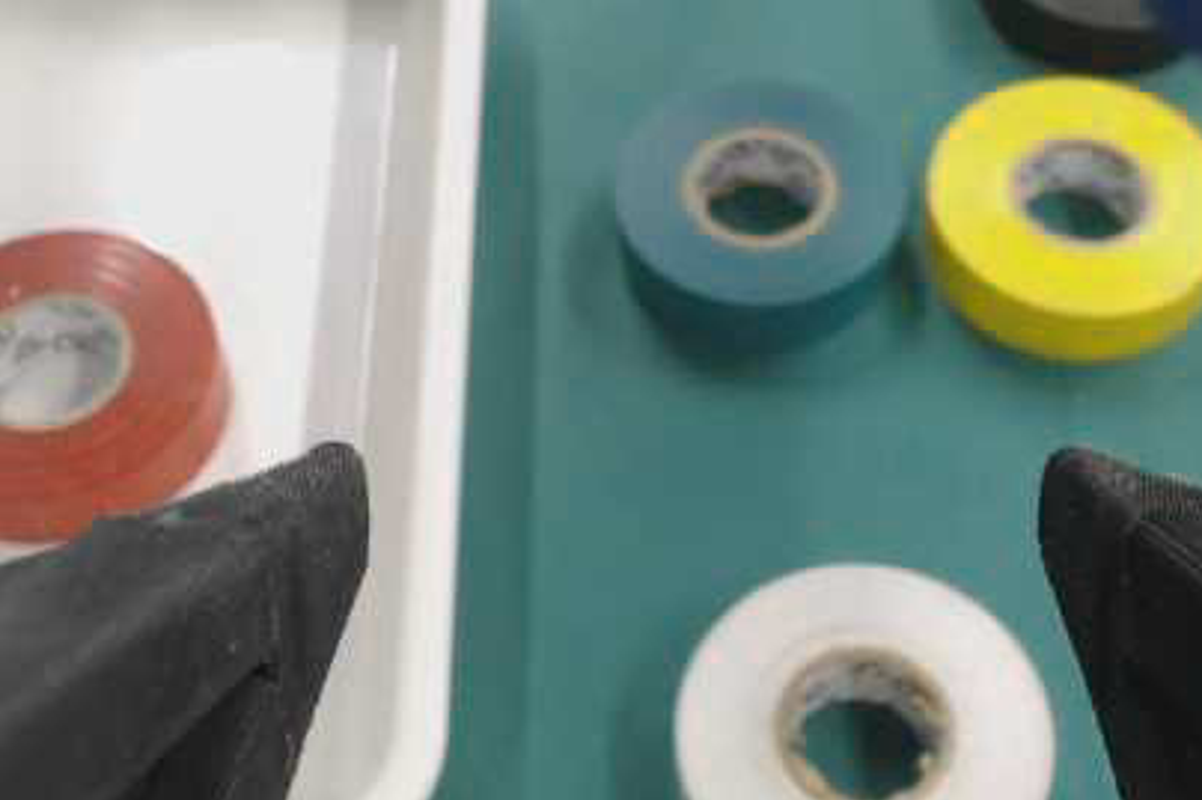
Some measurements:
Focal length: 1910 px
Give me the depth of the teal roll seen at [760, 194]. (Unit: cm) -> 48.7 cm
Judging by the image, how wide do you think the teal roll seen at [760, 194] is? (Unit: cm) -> 6.9 cm
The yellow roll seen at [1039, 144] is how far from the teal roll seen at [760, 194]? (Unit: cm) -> 7.1 cm
